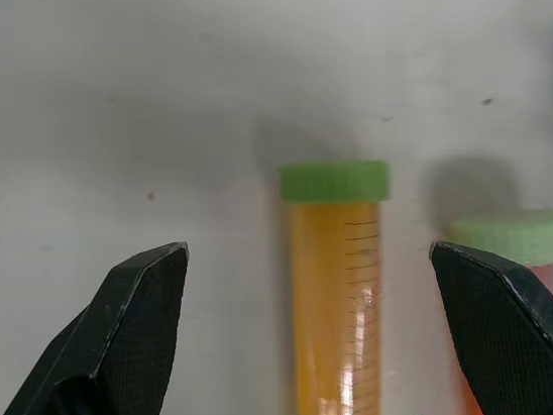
quick check: the point at (121, 320) or the point at (466, 146) closer to cam?
Answer: point at (121, 320)
quick check: the point at (401, 132) or the point at (506, 411) closer to cam?
Answer: point at (506, 411)
depth from camera for the point at (492, 164)
Use centimeters. Round it. Number only.
Answer: 14
Checking: how far is the point at (384, 56) from my camera right now? Use centimeters. Round it. Number only.
Answer: 14
